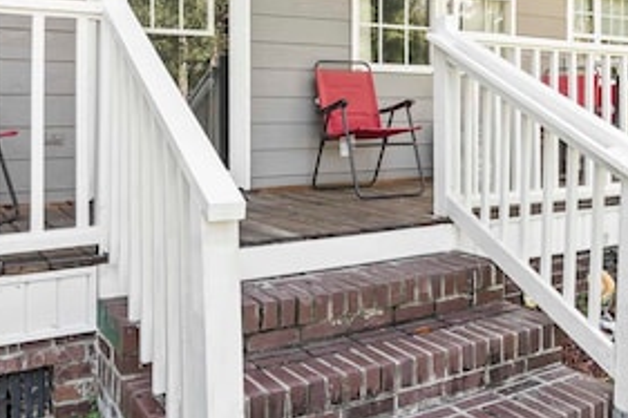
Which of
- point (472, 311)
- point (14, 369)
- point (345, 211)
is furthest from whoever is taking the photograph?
point (345, 211)

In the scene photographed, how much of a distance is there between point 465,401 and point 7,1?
2.06 metres

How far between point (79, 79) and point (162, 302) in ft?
3.36

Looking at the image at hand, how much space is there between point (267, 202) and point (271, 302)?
1.64m

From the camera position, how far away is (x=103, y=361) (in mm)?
2617

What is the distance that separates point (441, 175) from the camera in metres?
3.40

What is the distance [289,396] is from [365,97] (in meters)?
2.97

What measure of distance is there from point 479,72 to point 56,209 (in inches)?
80.7

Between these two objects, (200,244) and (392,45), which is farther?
(392,45)

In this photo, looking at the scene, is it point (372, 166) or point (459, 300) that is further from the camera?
point (372, 166)

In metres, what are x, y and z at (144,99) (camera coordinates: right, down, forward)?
(-0.50, -0.32, 2.16)

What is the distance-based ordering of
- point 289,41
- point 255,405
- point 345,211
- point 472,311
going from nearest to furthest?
point 255,405
point 472,311
point 345,211
point 289,41

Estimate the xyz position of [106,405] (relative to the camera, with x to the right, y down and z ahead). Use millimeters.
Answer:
(-724, 686, 2592)

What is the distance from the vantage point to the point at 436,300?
294 cm

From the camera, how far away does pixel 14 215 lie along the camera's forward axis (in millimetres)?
3166

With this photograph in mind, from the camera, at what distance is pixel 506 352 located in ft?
8.95

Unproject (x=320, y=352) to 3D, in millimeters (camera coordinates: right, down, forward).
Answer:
(24, 488, 2525)

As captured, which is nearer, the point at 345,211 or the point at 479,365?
the point at 479,365

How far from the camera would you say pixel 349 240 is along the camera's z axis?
9.97 ft

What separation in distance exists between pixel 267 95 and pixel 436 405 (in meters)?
2.71

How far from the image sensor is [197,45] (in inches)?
181

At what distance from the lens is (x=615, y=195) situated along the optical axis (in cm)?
422

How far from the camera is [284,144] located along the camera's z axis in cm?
483
